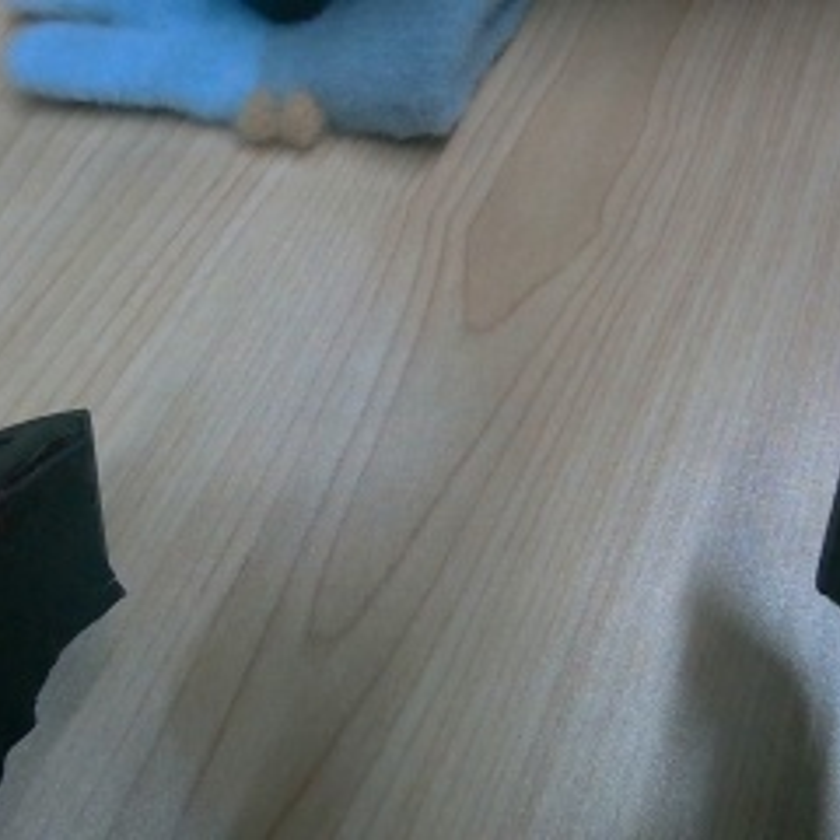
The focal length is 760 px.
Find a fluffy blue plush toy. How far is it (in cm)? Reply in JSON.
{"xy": [292, 68], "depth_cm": 15.8}
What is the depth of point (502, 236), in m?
0.144
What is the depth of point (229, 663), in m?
0.108
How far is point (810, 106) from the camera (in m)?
0.155
